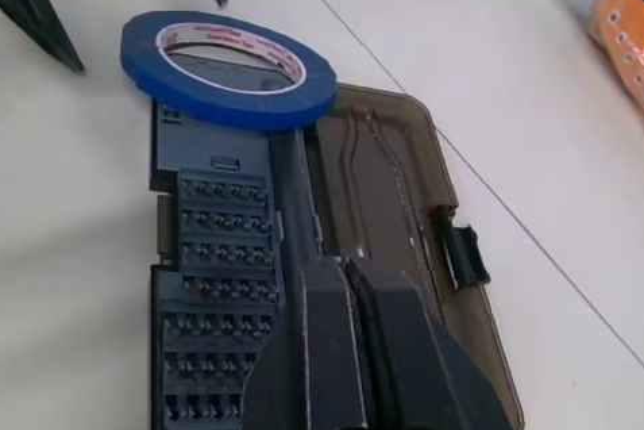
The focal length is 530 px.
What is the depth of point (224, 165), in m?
0.250
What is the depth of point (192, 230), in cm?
23.2
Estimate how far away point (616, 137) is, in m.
0.449
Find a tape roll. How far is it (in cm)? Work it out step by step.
Pixel: (154, 33)
Opposite edges: (122, 45), (334, 98)
Size in the image = sqrt((334 - 122)^2 + (98 - 45)^2) = 219 px
Real size: about 10.5 cm
Depth = focal length * real size / size in the image = 530 * 10.5 / 219 = 25.4 cm
